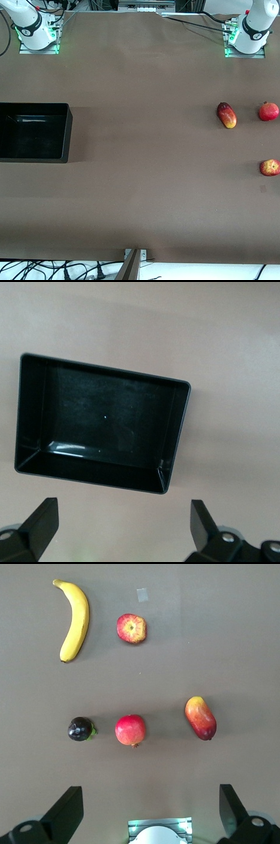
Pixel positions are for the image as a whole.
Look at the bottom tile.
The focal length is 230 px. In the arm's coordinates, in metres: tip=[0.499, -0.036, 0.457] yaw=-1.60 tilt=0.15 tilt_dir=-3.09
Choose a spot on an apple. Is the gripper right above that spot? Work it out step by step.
Apple: at (132, 627)
Spot straight below the gripper: (160, 684)
Offset right in the image ≈ -0.059 m
Offset up in the image ≈ 0.140 m
Image right, in the arm's axes = (cos(yaw), sin(yaw)) = (cos(-1.60), sin(-1.60)) = (-0.029, -1.000)
Image up, in the arm's axes = (-sin(yaw), cos(yaw)) = (1.000, -0.029)
Move = offset right × image right + offset up × image up = -0.059 × (-0.029, -1.000) + 0.140 × (1.000, -0.029) = (0.142, 0.055) m
Target = tip + move = (0.499, -0.036) + (0.142, 0.055) = (0.641, 0.019) m
Length of the move = √(0.142² + 0.055²) = 0.152 m
Lined up (within 0.02 m)? 0.152 ≥ 0.02, so no
